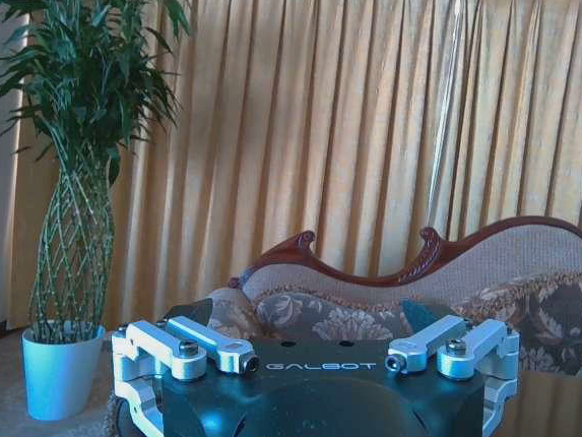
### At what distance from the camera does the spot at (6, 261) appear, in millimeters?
The depth is 2418 mm.

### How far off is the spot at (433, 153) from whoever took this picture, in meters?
About 2.341 m from the camera.

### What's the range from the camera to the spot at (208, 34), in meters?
The camera is 2.347 m from the spot at (208, 34).

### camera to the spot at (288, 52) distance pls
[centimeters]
234.5 cm, roughly.

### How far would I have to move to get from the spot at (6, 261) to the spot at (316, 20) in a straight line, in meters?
Around 2.370 m.

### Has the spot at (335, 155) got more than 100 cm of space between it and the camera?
Yes

